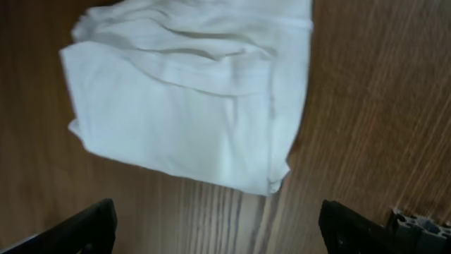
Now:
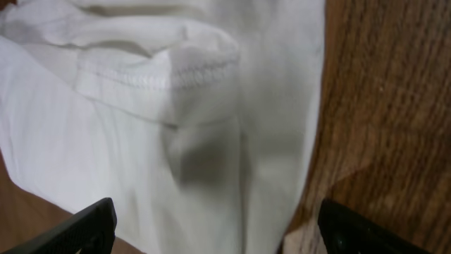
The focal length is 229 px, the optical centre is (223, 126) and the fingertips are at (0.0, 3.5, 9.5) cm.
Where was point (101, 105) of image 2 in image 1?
[175, 86]
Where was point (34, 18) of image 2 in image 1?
[127, 32]
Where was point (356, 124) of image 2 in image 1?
[323, 93]
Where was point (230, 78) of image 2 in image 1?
[267, 73]
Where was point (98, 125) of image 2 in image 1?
[168, 99]
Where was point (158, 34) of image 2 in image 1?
[226, 49]
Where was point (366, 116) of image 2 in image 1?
[328, 89]
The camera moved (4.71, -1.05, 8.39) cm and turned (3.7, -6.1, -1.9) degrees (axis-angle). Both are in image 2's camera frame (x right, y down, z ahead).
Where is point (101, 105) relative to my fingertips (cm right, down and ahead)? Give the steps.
Same point in image 1: (175, 86)
Lens distortion: small
With the camera's turn undone = (175, 86) rotated by (-3.7, 6.1, 1.9) degrees = (201, 100)
Parallax in x = 201 - 101 = 100 px
Pixels from centre = 201 - 223 = -22 px
Depth = (focal length × move right - pixels from centre × move ahead) / parallax = (229 × 4.71 - (-22) × 8.39) / 100 = (1078.59 - (-184.58)) / 100 = 1263.17 / 100 = 12.6 cm
Right of the camera = (x - centre x) × depth / focal length = (101 - 223) × 12.6 / 229 = -6.7 cm
Down from the camera = (y - centre y) × depth / focal length = (105 - 126) × 12.6 / 229 = -1.2 cm
Offset = (right, down, depth) - fingertips = (-6.7, -1.2, 12.6) - (0.0, 3.5, 9.5) = (-6.7, -4.7, 3.1) cm
Between the fingers? no
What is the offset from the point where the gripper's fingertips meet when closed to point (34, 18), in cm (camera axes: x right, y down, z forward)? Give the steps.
Same point in image 1: (127, 32)
Lens distortion: small
With the camera's turn undone = (127, 32) rotated by (-3.7, 6.1, 1.9) degrees = (159, 49)
Parallax in x = 159 - 34 = 125 px
Pixels from centre = 159 - 223 = -64 px
Depth = (focal length × move right - pixels from centre × move ahead) / parallax = (229 × 4.71 - (-64) × 8.39) / 125 = (1078.59 - (-536.96)) / 125 = 1615.55 / 125 = 12.9 cm
Right of the camera ≈ -10.8 cm
Down from the camera ≈ -6.2 cm
Offset = (right, down, depth) - fingertips = (-10.8, -6.2, 12.9) - (0.0, 3.5, 9.5) = (-10.8, -9.7, 3.4) cm
Between the fingers? no
